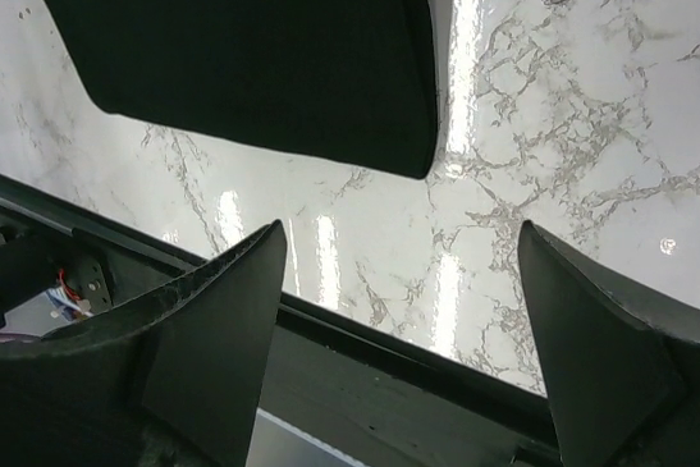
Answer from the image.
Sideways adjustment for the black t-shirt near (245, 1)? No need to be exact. Should be 9 centimeters to the left.
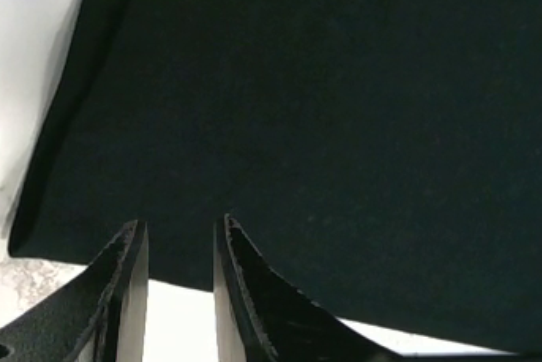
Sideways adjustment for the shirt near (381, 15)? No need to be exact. Should be 6 centimeters to the right.
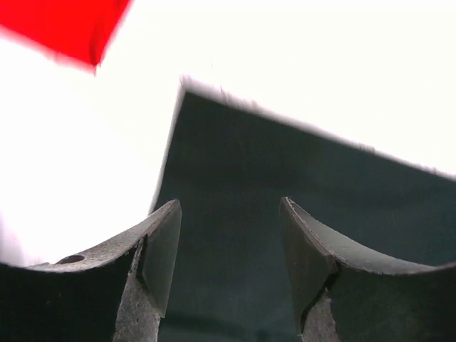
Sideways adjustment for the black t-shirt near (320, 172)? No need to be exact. Should be 8 centimeters to the right.
